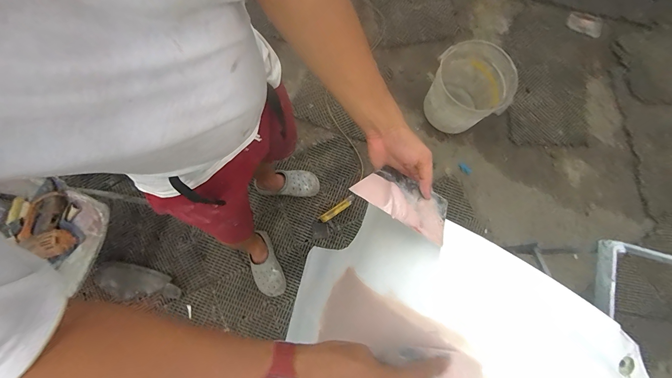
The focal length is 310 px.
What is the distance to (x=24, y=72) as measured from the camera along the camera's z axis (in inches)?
7.45

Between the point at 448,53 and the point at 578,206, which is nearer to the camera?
the point at 448,53

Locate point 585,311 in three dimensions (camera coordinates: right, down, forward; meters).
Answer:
(0.312, 0.152, 0.383)

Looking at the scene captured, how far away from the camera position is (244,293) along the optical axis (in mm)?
1304

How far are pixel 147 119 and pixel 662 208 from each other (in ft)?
6.842

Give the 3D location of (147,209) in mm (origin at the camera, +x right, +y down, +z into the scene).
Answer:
(-855, 95, 1391)

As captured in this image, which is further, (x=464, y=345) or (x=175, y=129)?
(x=464, y=345)

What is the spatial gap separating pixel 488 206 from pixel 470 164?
219 mm

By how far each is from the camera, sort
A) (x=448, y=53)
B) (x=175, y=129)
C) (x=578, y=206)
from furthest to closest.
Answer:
(x=578, y=206)
(x=448, y=53)
(x=175, y=129)

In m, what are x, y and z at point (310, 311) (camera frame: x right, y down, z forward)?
(-0.057, 0.276, 0.690)

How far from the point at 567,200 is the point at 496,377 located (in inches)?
55.15

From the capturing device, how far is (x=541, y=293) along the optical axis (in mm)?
397

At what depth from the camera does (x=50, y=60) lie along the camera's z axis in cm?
19.7

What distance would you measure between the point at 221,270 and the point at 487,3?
1903mm

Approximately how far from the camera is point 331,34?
383 mm

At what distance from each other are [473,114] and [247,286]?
1163 millimetres

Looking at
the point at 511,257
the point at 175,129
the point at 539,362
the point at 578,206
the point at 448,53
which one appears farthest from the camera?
the point at 578,206

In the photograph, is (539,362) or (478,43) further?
(478,43)

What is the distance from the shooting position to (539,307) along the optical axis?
1.285 feet

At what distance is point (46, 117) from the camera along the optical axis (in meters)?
0.219

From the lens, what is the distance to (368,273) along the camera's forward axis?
492mm

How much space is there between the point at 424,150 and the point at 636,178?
65.21 inches

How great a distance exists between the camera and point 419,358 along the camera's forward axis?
35.8 cm
